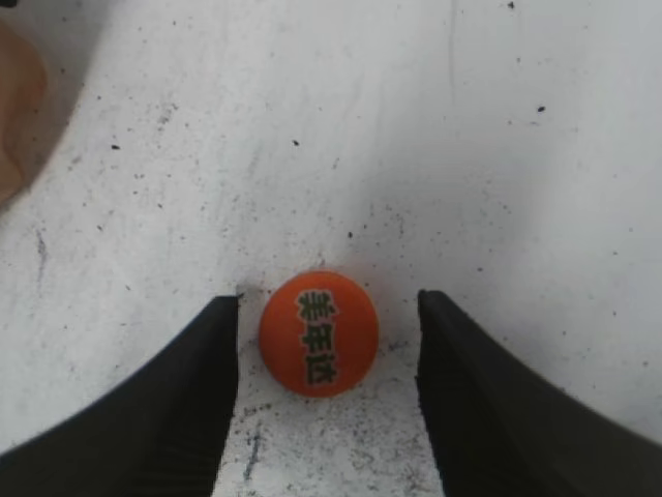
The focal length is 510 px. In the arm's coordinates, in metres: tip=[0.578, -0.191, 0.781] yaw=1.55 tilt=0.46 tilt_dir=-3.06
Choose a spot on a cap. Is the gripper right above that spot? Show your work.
Cap: at (318, 332)
Where the gripper would land: (328, 335)
Gap right in the image ≈ -0.002 m
Gap up in the image ≈ 0.001 m
Image right, in the arm's axes = (cos(yaw), sin(yaw)) = (cos(1.55), sin(1.55)) = (0.021, 1.000)
Image up, in the arm's axes = (-sin(yaw), cos(yaw)) = (-1.000, 0.021)
Move = gap right · image right + gap up · image up = -0.002 · (0.021, 1.000) + 0.001 · (-1.000, 0.021) = (-0.001, -0.002) m
New position = tip + move = (0.578, -0.191) + (-0.001, -0.002) = (0.577, -0.193) m
Length of the move = √((-0.001)² + (-0.002)²) = 0.002 m
Lined up (within 0.02 m)? 0.002 < 0.02, so yes
